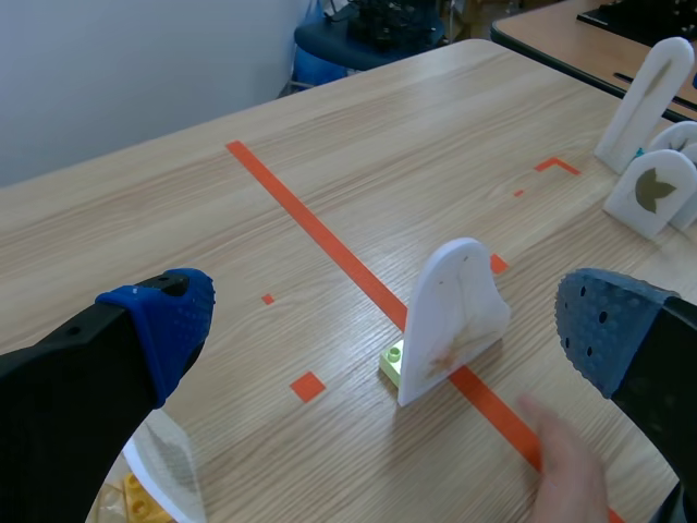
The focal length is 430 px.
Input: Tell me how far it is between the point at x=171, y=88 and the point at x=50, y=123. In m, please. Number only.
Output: 0.392
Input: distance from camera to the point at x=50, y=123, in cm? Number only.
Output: 107.7
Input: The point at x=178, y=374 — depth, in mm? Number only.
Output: 101
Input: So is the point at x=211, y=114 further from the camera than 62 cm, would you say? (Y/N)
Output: Y
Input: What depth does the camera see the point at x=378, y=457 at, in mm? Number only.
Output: 293
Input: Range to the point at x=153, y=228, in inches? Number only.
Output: 16.9
